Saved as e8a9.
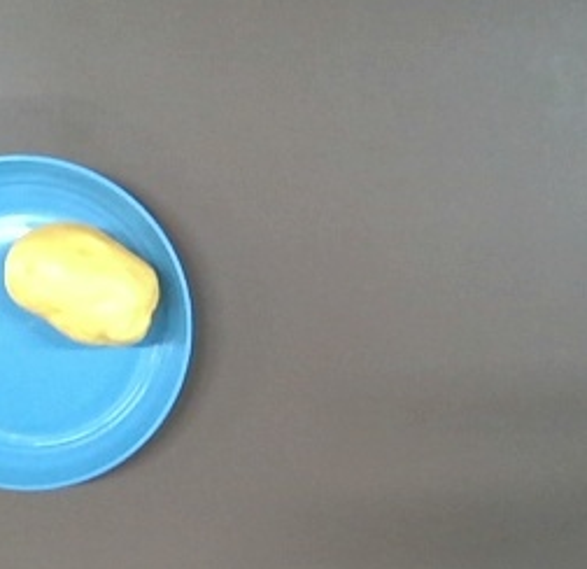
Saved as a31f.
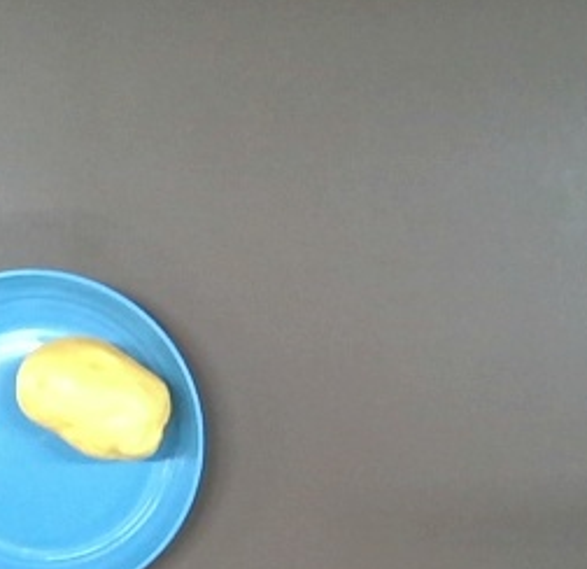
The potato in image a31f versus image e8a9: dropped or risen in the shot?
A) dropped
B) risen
A) dropped
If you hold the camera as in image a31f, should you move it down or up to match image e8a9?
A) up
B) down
B) down
